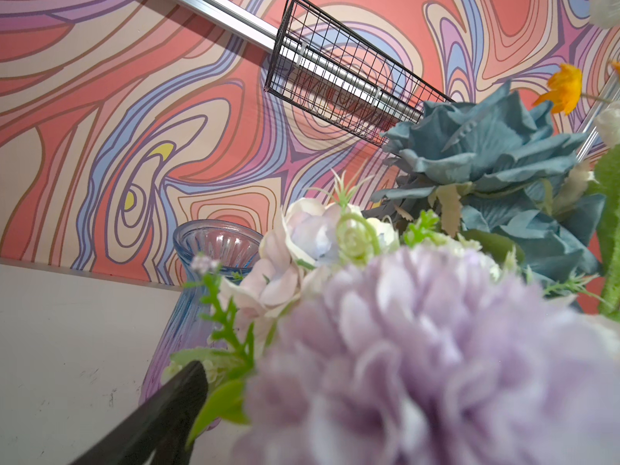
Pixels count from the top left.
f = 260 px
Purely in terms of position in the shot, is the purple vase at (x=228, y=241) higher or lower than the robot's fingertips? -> Higher.
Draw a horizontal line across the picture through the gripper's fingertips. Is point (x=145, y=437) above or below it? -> Below.
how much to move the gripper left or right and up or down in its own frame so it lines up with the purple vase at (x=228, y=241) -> Left 11.7 cm, then down 6.3 cm.
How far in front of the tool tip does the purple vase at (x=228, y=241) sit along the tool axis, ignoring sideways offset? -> Approx. 20.9 cm.
